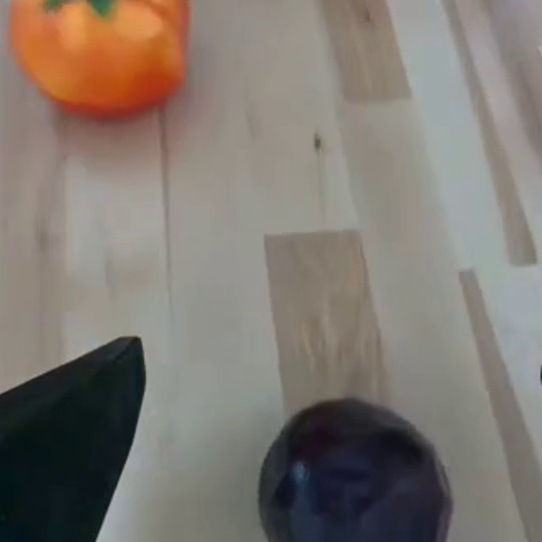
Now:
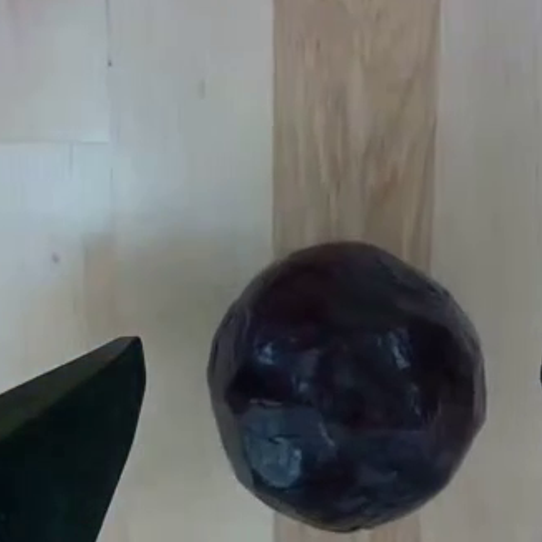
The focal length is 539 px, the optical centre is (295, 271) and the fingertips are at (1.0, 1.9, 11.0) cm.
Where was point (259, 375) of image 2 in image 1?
[296, 481]
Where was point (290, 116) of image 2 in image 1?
[287, 330]
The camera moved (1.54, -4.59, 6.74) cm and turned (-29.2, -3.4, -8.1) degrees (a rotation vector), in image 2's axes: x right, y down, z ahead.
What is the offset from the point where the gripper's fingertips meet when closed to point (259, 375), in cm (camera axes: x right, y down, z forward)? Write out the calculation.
Match in image 1: (296, 481)
Lens distortion: small
With the camera's turn undone = (296, 481) rotated by (29.2, 3.4, 8.1) degrees = (319, 197)
Parallax in y = 197 - 375 = -178 px
Pixels from centre = 197 - 271 = -74 px
Depth = (focal length · move down - pixels from centre · move ahead) / parallax = (539 · (-4.59) - (-74) · 6.74) / (-178) = (-2474.01 - (-498.76)) / (-178) = -1975.25 / (-178) = 11.1 cm
Right of the camera = (x - centre x) · depth / focal length = (259 - 295) · 11.1 / 539 = -0.7 cm
Down from the camera = (y - centre y) · depth / focal length = (375 - 271) · 11.1 / 539 = 2.1 cm
Offset = (right, down, depth) - fingertips = (-0.7, 2.1, 11.1) - (1.0, 1.9, 11.0) = (-1.7, 0.2, 0.1) cm
Between the fingers? yes
